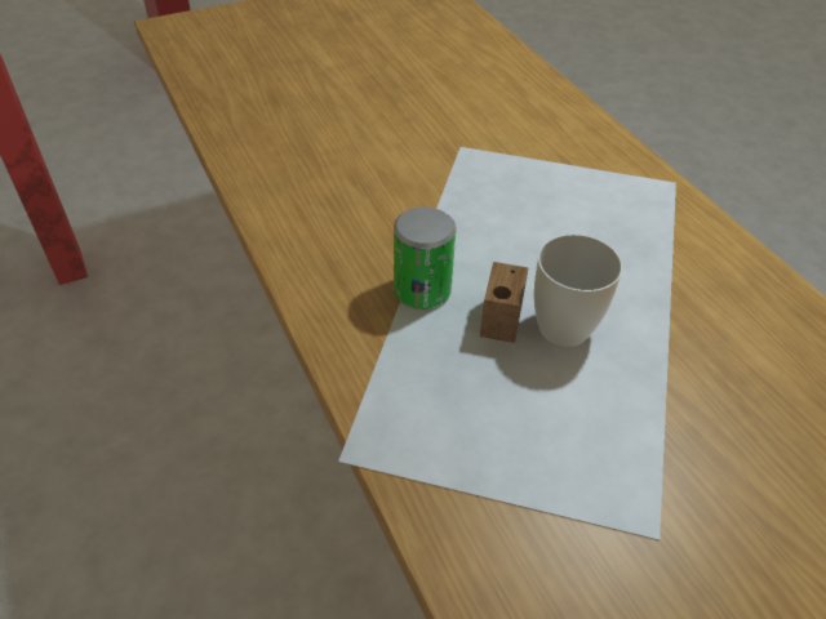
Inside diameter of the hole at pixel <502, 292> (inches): 0.9 inches
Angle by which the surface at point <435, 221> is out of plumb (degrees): 90°
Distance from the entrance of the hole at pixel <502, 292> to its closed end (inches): 0.6 inches
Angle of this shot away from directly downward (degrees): 43°
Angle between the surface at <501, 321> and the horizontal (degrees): 90°
